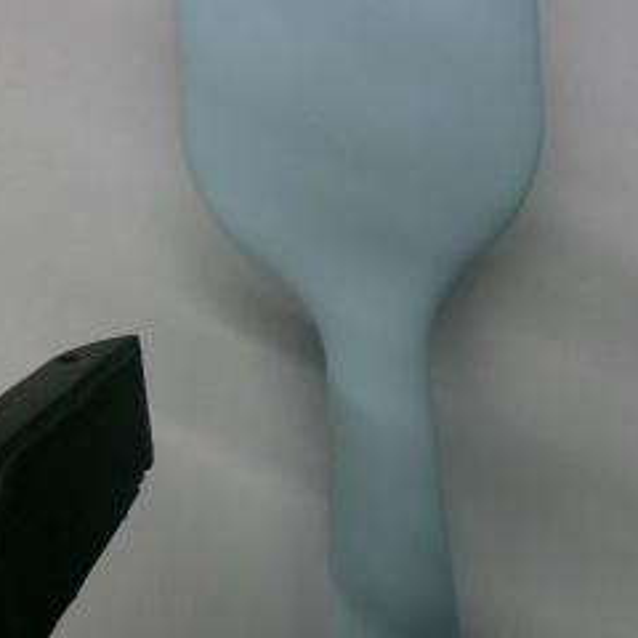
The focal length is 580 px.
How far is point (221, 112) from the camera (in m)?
0.106
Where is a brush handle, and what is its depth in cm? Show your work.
Pixel: (392, 554)
Edge pixels: (330, 482), (439, 480)
Apparent size = sqrt((439 - 330)^2 + (482 - 480)^2) = 109 px
Actual size ≈ 2.1 cm
Distance from the camera = focal length * actual size / apparent size = 580 * 2.1 / 109 = 11.2 cm
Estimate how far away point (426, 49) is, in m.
0.106
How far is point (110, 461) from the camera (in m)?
0.077
